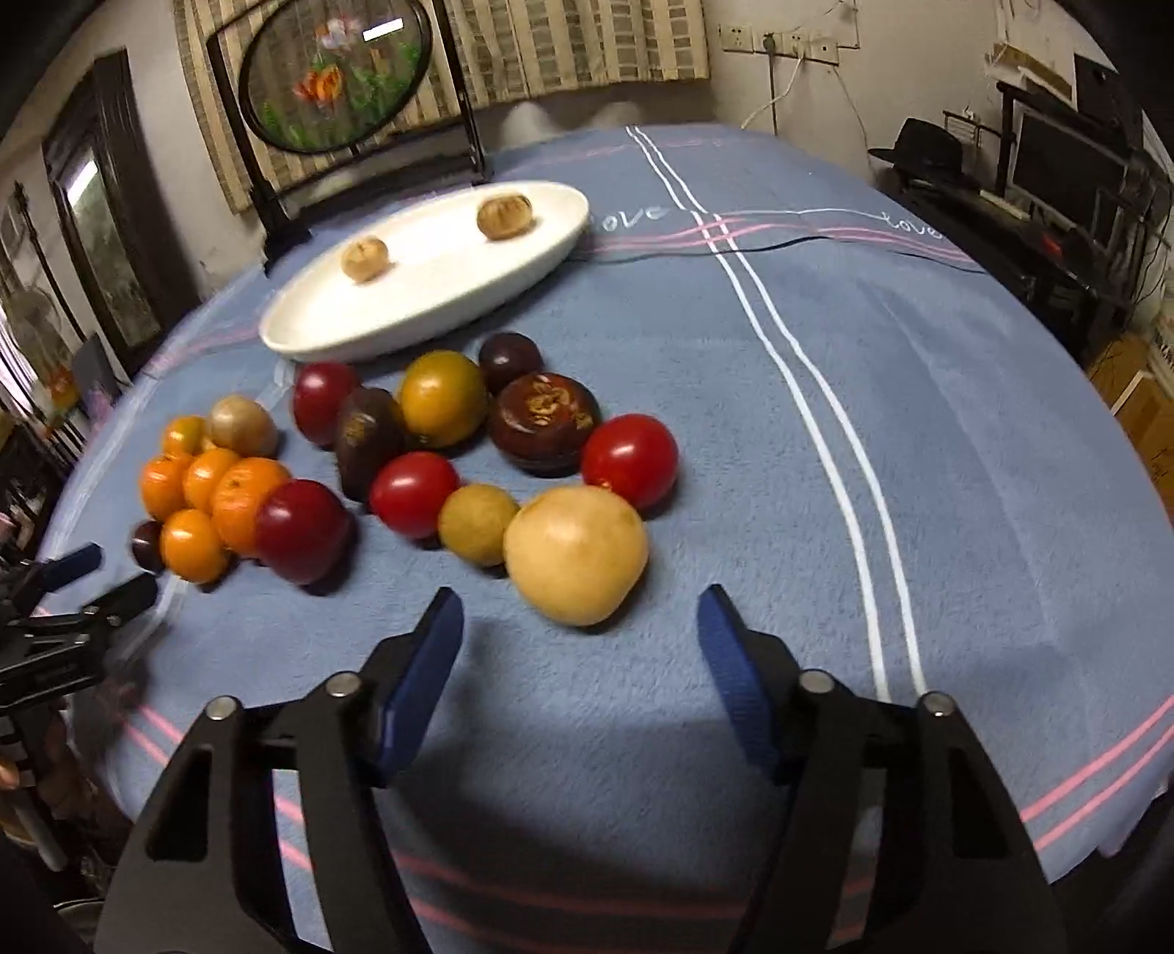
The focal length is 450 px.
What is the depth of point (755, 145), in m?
0.42
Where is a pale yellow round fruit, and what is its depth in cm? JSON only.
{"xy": [242, 425], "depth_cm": 18.1}
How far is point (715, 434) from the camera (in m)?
0.16
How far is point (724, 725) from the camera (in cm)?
9.9
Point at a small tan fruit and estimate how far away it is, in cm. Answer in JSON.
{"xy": [365, 260], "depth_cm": 30.5}
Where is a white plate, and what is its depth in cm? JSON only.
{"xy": [450, 276], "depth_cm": 29.1}
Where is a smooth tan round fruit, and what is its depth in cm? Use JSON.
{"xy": [577, 544], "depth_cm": 11.0}
